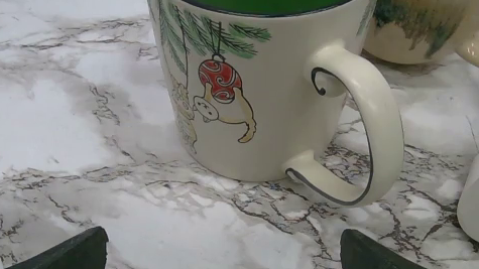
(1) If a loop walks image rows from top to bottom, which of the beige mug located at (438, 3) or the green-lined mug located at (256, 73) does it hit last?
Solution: the green-lined mug
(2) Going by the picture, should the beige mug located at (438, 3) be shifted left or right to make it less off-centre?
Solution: left
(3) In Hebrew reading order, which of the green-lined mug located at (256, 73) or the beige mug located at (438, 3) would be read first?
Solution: the beige mug
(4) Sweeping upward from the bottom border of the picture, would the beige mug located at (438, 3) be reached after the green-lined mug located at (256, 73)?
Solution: yes
